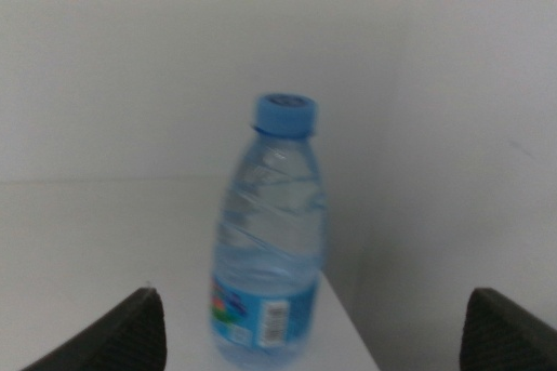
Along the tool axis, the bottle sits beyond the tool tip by 139 mm.
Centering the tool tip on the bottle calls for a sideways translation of 15 mm left.
